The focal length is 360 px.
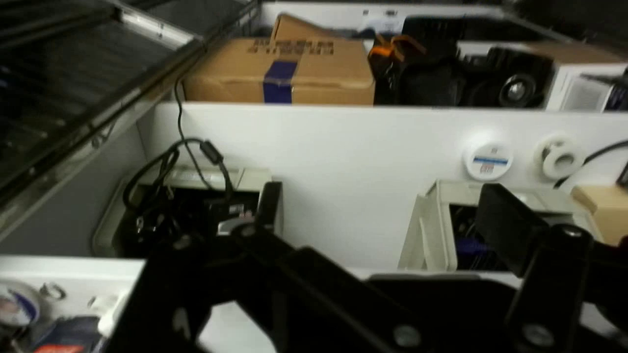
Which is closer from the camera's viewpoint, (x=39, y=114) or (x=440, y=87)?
(x=39, y=114)

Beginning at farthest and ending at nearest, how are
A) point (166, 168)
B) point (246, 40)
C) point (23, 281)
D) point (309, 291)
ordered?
point (246, 40), point (166, 168), point (23, 281), point (309, 291)

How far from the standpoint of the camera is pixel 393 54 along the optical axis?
2.451ft

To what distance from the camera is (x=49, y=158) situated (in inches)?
13.06

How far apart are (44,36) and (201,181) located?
0.986 feet

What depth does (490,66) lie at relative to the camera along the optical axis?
2.481 feet

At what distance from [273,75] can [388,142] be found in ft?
0.845

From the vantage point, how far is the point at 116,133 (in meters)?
0.432

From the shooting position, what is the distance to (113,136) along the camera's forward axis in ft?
1.395

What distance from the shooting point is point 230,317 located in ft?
0.881

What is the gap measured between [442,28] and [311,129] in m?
0.729

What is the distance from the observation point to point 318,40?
0.890 meters

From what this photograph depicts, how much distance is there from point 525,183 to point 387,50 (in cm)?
39.6

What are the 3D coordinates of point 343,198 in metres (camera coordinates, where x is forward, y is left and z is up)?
(0.605, -0.045, -0.035)

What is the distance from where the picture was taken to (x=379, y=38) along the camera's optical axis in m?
0.839

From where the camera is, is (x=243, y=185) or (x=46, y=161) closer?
(x=46, y=161)

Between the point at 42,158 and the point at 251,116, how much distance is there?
0.900 feet

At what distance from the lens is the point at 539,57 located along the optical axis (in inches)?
29.04

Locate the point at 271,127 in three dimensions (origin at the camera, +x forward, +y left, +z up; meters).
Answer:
(0.548, 0.069, 0.077)

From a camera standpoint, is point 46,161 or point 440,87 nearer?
point 46,161

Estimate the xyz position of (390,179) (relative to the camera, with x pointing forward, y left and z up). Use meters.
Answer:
(0.580, -0.118, -0.003)

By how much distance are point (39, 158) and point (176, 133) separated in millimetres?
255

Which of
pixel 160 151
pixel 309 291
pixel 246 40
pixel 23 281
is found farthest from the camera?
pixel 246 40
